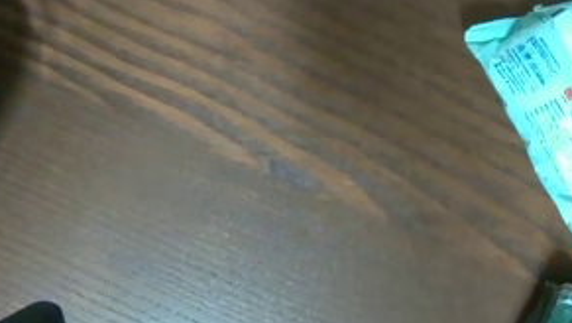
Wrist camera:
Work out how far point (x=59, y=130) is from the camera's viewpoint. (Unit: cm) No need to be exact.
approximately 30 cm
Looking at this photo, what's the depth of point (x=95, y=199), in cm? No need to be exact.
approximately 30 cm
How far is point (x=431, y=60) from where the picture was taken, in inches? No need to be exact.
approximately 12 in
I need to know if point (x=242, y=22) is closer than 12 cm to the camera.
no
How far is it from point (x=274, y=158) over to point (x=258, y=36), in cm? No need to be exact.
approximately 6 cm
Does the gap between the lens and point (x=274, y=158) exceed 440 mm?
no
